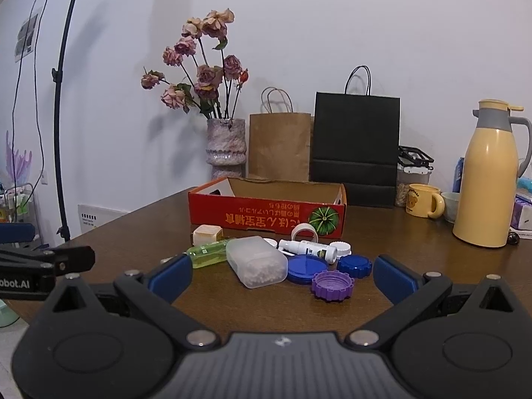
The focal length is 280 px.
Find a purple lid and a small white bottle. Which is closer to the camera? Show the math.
Purple lid: pixel (329, 286), depth: about 32.5 cm
Small white bottle: pixel (304, 247), depth: about 43.5 cm
Depths: 32.5 < 43.5
Closer: purple lid
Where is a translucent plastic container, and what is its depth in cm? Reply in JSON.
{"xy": [257, 264], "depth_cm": 34.8}
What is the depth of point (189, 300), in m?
0.31
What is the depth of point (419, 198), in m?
0.69
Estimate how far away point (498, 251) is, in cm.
44.4
